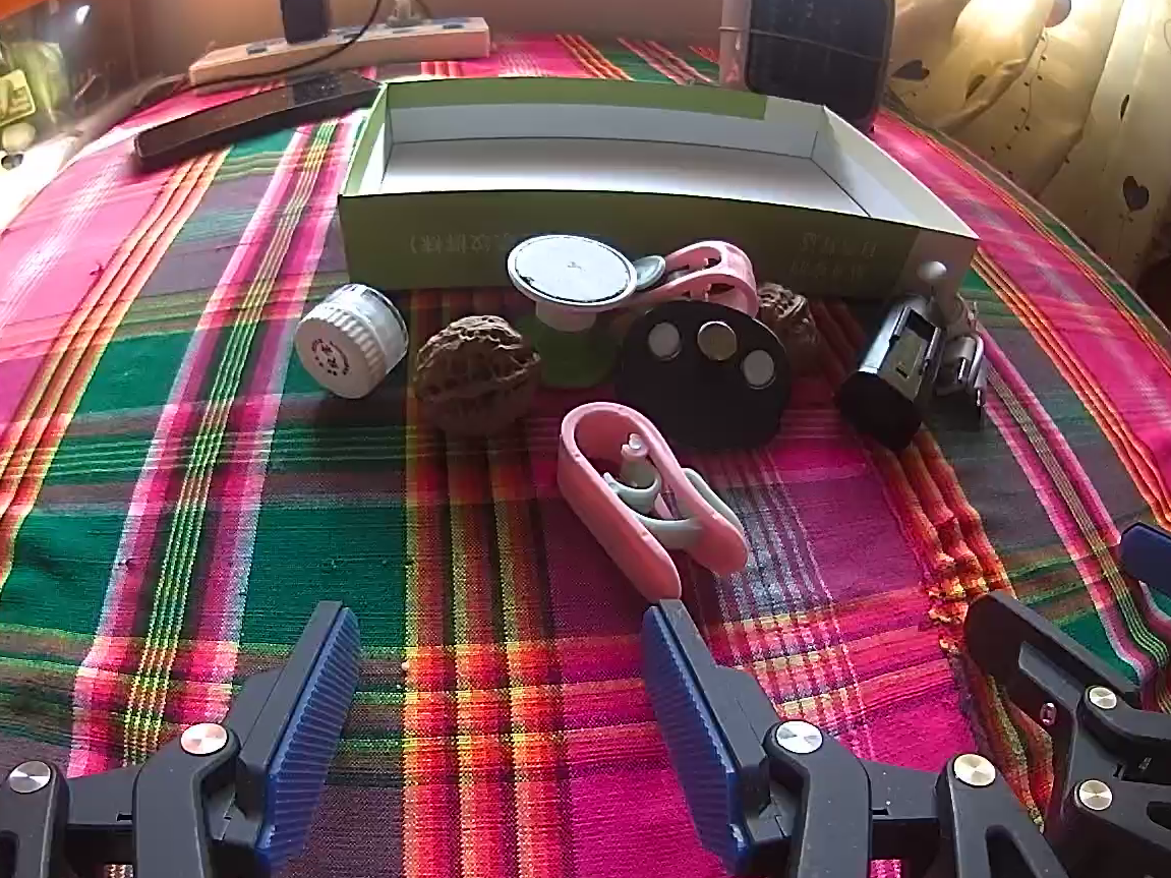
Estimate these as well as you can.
Suppose the white jar gets nudged to the left in the picture; would it end up more centred?
=> no
If this photo were rotated 90 degrees counterclockwise, would the white jar end up nearer the top or bottom?
=> bottom
